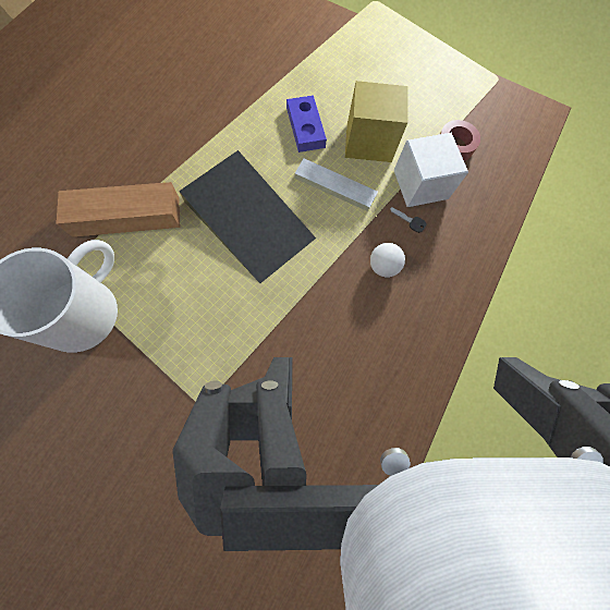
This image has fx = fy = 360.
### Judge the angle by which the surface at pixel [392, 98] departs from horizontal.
about 0°

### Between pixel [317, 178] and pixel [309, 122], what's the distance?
about 3 in

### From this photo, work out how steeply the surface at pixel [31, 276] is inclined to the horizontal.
about 90°

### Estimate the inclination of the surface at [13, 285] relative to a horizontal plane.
about 90°

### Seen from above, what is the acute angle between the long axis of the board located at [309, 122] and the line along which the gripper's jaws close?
about 77°

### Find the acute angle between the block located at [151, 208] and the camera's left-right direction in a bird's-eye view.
about 7°

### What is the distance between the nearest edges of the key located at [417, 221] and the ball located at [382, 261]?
about 2 in

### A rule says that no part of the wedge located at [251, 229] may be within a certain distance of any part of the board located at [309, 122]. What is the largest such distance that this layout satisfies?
about 3 in

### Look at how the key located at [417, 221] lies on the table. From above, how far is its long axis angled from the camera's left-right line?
about 35°

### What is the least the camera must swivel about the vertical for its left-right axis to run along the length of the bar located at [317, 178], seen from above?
about 27°

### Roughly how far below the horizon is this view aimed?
about 73°

